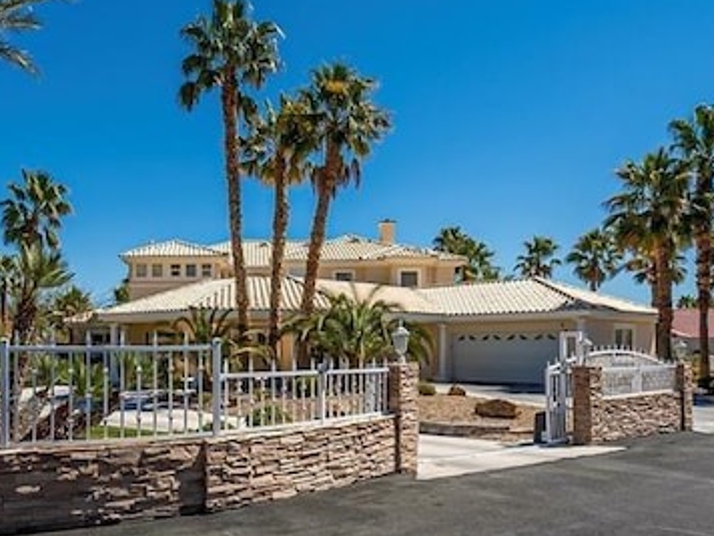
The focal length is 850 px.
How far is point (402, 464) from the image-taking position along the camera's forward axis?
1189cm

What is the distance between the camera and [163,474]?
8.52 metres

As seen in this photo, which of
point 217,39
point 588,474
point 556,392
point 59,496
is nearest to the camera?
point 59,496

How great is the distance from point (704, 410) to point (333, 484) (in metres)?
19.9

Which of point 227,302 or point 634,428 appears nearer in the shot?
point 634,428

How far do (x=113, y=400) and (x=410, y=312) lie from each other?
86.3 feet

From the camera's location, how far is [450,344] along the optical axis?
3667 centimetres

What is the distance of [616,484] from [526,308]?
22386 mm

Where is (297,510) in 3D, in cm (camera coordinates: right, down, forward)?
(-65, 264, 921)

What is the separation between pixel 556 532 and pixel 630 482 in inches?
158

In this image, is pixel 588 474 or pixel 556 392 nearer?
pixel 588 474

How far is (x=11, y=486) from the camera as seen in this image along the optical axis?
300 inches

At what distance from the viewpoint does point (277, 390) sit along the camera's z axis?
10425mm

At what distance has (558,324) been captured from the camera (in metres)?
33.9

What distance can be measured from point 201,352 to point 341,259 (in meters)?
33.6

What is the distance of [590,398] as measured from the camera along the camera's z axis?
55.4 ft

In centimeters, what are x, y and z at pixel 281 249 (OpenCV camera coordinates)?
(-246, -59, 2753)

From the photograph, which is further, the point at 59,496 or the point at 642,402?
the point at 642,402

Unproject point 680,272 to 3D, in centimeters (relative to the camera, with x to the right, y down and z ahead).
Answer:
(1986, 26, 5575)

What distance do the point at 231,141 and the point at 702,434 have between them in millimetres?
15173

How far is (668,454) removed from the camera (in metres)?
16.0

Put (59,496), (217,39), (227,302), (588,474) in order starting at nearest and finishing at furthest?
1. (59,496)
2. (588,474)
3. (217,39)
4. (227,302)

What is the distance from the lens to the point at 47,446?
311 inches
